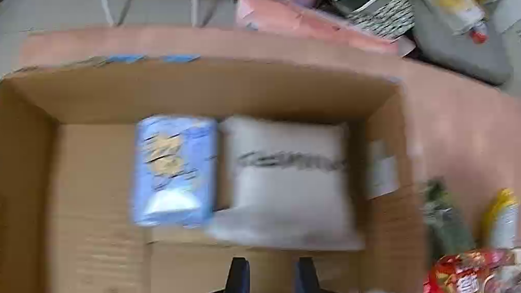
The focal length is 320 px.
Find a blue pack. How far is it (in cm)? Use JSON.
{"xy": [172, 171], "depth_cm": 26.4}
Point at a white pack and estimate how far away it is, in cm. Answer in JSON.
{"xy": [285, 184], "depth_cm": 24.6}
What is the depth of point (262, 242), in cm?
25.3
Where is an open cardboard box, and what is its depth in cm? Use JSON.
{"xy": [8, 205], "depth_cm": 20.8}
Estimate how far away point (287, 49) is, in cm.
33.9
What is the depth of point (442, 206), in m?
0.31
